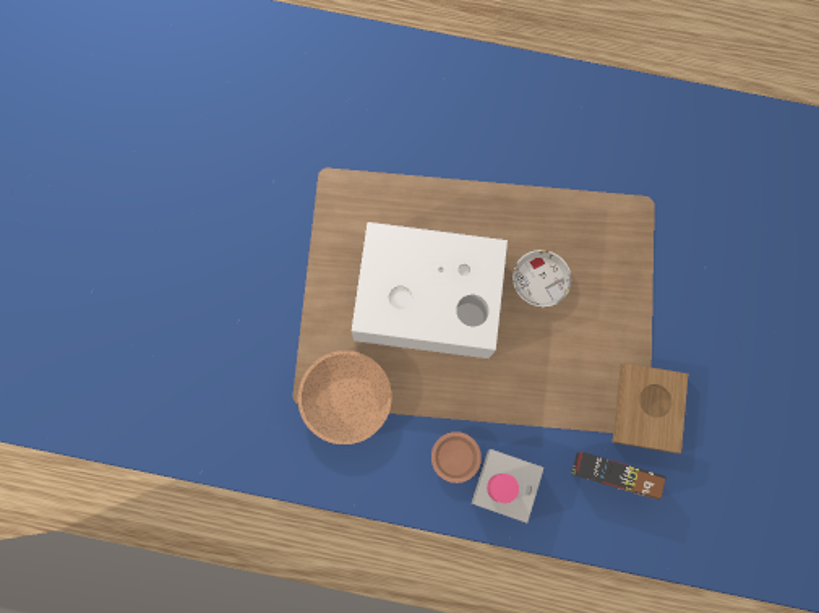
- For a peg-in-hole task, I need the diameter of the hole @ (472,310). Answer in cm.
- 4.0 cm
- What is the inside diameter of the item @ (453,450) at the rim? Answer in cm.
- 5.2 cm
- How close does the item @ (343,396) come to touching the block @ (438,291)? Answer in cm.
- 1.7 cm
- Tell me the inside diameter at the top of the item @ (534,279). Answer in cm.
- 7.2 cm
